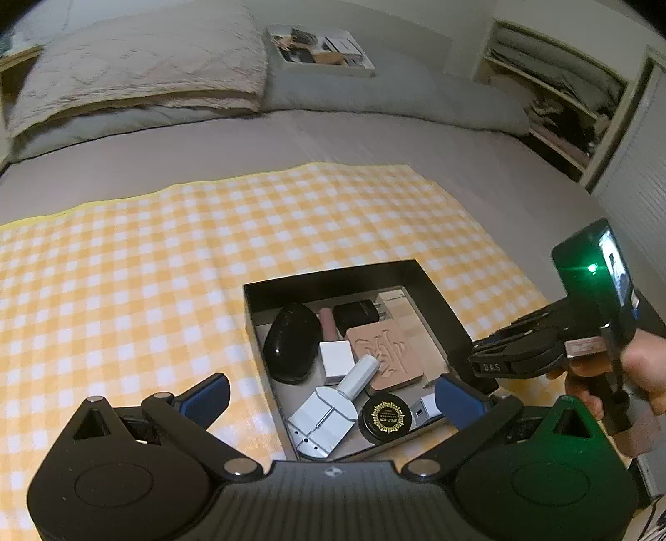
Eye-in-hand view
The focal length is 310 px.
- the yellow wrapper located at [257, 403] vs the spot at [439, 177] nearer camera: no yellow wrapper in this image
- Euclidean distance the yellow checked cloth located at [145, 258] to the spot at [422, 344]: 0.37 metres
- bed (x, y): [374, 137]
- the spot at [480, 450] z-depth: 0.07 metres
